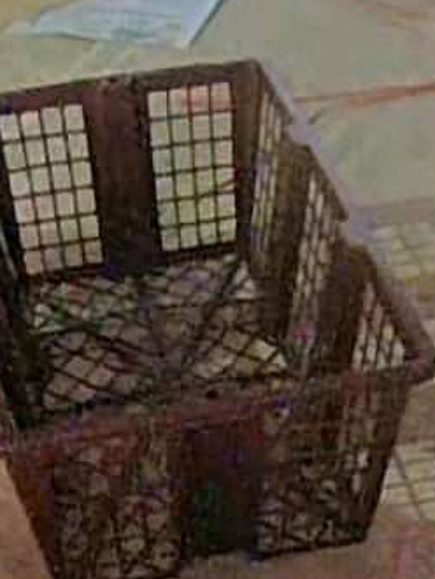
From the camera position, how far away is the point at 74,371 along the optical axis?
3.221 feet

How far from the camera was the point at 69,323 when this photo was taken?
3.339ft

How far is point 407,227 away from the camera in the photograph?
43.79 inches

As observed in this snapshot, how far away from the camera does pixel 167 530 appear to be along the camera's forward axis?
2.722 feet

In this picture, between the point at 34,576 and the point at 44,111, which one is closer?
the point at 34,576

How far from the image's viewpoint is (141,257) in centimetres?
107.7

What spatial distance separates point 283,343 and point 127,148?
240 mm

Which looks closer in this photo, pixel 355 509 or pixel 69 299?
pixel 355 509

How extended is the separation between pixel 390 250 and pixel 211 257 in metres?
0.185

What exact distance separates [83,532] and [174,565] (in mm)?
75

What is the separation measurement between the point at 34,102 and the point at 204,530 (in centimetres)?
42.2

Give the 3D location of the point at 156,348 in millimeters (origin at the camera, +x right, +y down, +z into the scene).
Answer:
(-59, 57, 1017)

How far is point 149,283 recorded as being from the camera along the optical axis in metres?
1.066

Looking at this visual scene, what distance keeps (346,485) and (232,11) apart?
894 mm

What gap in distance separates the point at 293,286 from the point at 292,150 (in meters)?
0.152

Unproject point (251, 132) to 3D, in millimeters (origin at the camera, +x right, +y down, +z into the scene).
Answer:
(32, -151, 1023)

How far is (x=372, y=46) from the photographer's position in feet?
5.176

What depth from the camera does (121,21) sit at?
146.3cm

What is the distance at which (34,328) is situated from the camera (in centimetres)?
99.9

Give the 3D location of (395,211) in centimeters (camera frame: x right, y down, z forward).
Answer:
(18.8, -8.2, 113.1)
